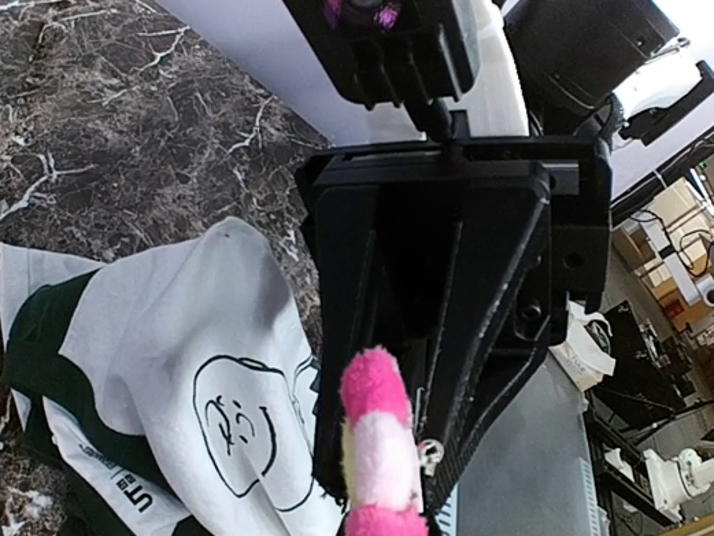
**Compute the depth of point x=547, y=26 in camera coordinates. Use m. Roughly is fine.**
About 0.16 metres.

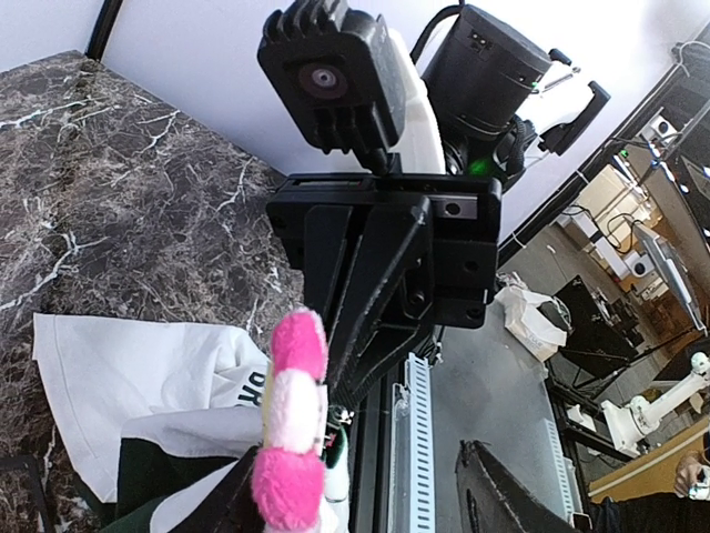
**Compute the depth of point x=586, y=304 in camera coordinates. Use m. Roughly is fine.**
About 3.21 metres.

